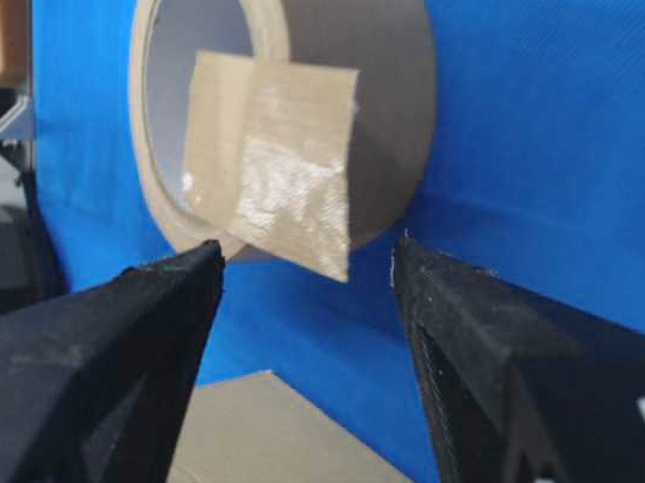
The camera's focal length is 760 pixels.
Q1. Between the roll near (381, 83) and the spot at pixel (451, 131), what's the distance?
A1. 0.9 inches

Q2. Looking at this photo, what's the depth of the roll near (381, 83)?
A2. 7.8 inches

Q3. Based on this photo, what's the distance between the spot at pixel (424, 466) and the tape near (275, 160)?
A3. 3.9 inches

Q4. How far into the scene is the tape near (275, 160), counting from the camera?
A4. 7.5 inches

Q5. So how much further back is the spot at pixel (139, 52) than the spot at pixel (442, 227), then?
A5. 1.9 inches

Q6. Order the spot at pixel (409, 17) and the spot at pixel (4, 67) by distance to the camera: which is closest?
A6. the spot at pixel (409, 17)

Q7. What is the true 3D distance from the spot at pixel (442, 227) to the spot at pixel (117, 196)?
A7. 9.7 inches

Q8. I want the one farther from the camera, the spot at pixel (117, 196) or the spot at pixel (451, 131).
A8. the spot at pixel (117, 196)

